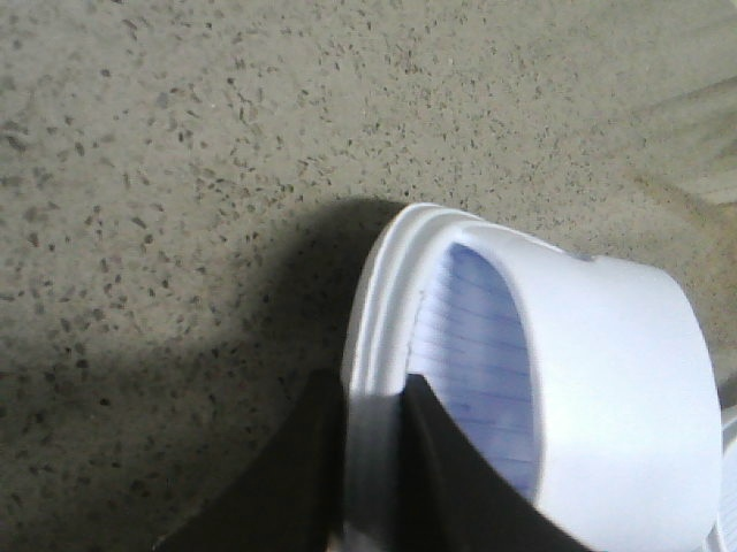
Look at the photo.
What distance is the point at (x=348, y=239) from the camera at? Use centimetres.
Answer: 17.0 centimetres.
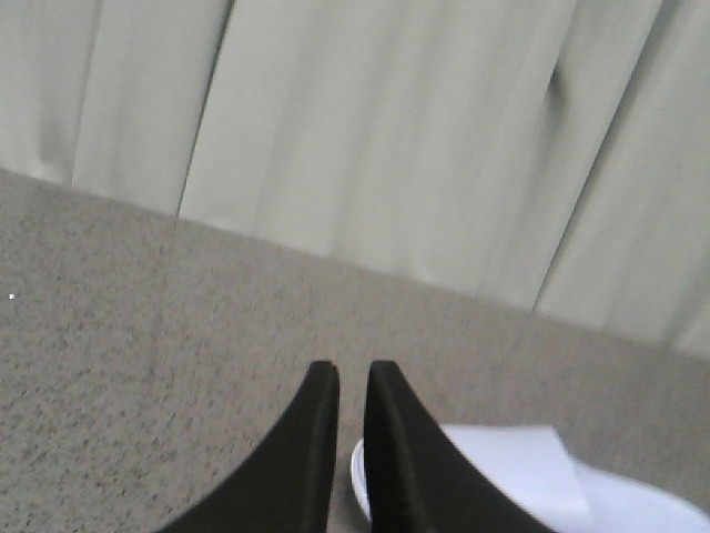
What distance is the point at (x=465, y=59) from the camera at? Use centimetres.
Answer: 57.7 centimetres.
